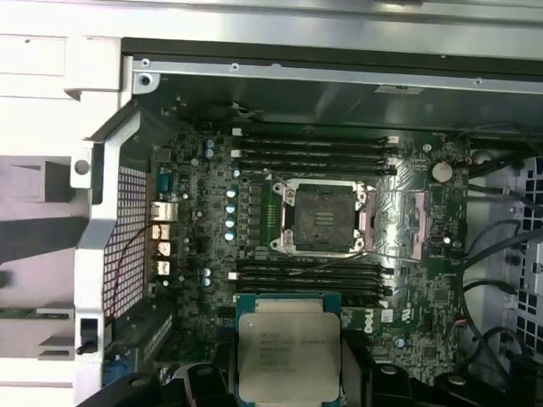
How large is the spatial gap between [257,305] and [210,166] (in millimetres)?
220

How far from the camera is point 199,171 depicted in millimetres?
349

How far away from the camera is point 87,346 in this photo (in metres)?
0.197

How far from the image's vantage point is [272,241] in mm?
349

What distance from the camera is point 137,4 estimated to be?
36.4cm

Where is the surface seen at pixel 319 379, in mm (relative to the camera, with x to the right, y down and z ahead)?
(20, 75, 148)

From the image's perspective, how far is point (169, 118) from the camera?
0.906ft

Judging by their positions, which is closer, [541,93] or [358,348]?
[358,348]

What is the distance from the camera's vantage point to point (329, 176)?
13.80 inches

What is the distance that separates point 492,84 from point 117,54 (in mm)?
213

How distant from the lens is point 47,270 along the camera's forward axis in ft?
1.168

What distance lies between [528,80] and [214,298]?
0.983 ft

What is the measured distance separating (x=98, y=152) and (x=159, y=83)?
5.7 cm

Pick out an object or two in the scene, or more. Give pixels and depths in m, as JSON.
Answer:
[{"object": "silvery-grey square cpu", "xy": [289, 351], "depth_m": 0.149}, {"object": "open metal socket", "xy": [323, 216], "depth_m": 0.349}]

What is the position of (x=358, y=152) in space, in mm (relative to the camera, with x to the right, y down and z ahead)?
(86, -50, 350)

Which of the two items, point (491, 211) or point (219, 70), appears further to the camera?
point (491, 211)

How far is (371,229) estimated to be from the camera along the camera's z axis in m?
0.345

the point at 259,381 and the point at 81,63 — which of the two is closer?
the point at 259,381
